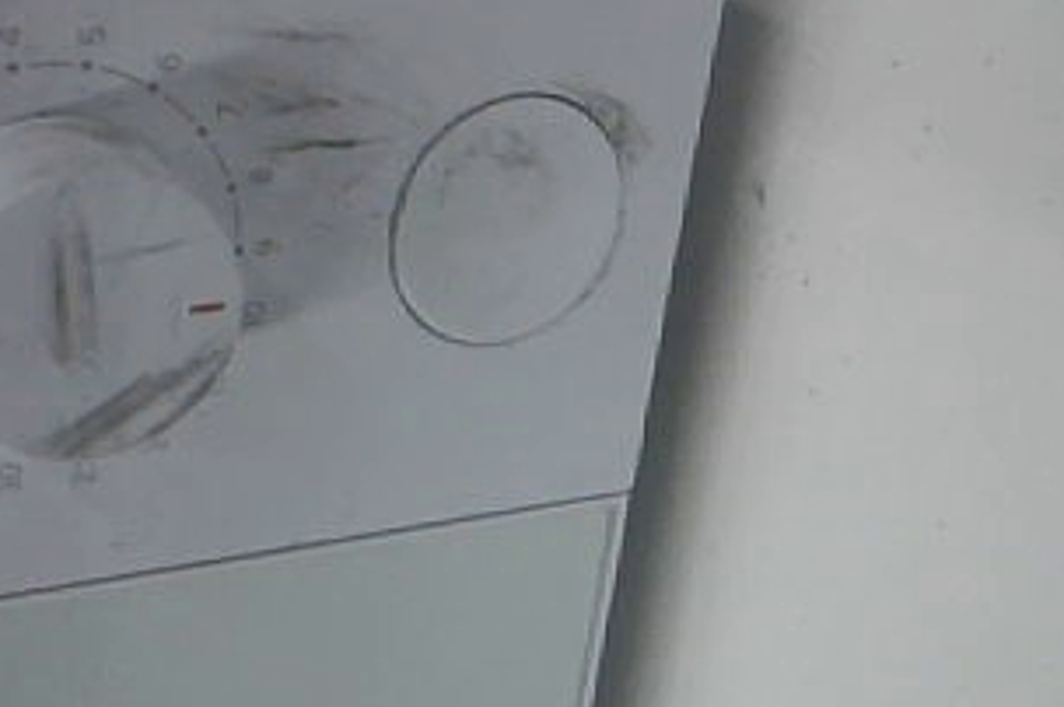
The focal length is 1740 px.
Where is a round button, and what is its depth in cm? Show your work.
Location: (505, 218)
Opposite edges: (505, 96), (505, 344)
Apparent span = 344 - 96 = 248 px
True span: about 3.5 cm
Depth = focal length * true span / apparent span = 1740 * 3.5 / 248 = 24.6 cm
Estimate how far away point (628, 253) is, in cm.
24.4
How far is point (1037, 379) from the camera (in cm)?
21.5
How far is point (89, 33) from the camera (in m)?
0.196
